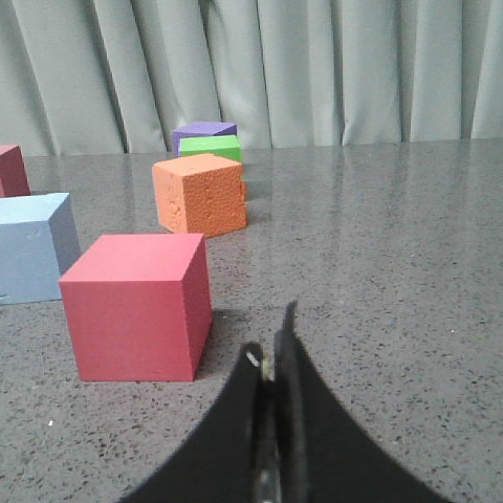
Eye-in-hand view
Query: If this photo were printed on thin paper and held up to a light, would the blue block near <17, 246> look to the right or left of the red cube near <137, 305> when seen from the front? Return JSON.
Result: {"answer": "left"}
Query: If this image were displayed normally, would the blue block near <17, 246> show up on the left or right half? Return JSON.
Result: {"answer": "left"}
